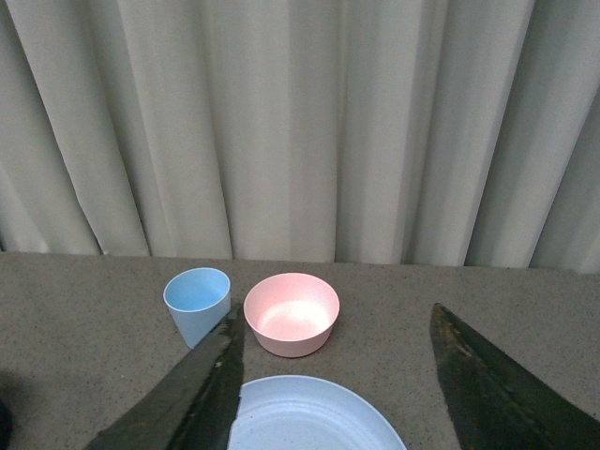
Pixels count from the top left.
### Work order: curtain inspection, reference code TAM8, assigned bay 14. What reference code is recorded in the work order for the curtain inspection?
The recorded reference code is TAM8.

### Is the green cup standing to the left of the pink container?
The cup is light blue.

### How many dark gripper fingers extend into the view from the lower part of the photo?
Two dark gripper fingers are visible.

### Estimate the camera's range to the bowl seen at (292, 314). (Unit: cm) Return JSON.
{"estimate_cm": 51.8}

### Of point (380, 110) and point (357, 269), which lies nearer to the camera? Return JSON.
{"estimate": "point (380, 110)"}

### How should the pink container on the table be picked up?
It should be grasped gently by its rim or side wall and kept level while it is lifted.

